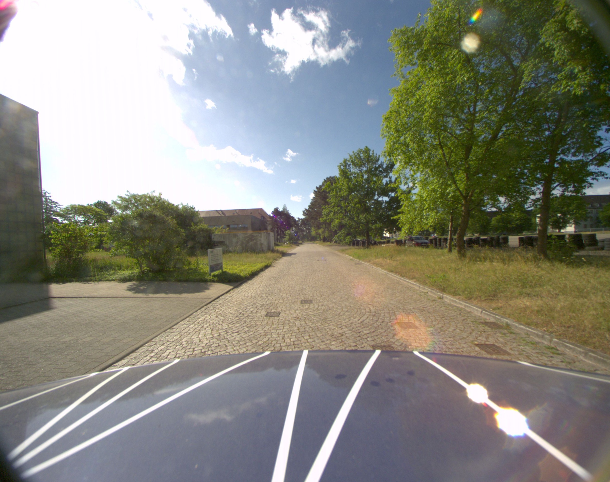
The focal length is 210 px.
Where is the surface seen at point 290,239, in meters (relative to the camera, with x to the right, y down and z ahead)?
(-4.85, -1.05, 64.46)

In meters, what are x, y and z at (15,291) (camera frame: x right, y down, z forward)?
(-9.94, 1.66, 7.32)

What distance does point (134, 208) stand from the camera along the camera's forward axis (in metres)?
23.1

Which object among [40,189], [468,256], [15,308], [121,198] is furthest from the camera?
[121,198]

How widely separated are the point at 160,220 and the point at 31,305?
466cm

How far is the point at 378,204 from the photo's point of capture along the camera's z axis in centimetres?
2295

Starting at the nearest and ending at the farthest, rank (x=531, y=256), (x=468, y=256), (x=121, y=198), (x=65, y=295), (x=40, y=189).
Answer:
(x=65, y=295), (x=531, y=256), (x=468, y=256), (x=40, y=189), (x=121, y=198)

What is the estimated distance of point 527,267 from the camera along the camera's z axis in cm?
686

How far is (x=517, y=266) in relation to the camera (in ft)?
24.5

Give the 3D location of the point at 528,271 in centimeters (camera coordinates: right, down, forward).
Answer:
(684, 86, 660)

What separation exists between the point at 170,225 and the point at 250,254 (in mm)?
11434

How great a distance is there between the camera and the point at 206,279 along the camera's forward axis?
8.54 m

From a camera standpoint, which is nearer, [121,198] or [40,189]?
[40,189]

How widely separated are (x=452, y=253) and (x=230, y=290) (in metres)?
13.2

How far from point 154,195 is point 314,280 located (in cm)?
2334

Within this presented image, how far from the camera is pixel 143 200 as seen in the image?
71.5 feet

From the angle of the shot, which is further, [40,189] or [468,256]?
[40,189]

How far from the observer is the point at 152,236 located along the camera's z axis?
29.1 ft

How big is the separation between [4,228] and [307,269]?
17.6 m

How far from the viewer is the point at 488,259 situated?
7856mm

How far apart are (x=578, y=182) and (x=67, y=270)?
724 inches

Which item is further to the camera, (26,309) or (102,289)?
(102,289)

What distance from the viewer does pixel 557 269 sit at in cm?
615
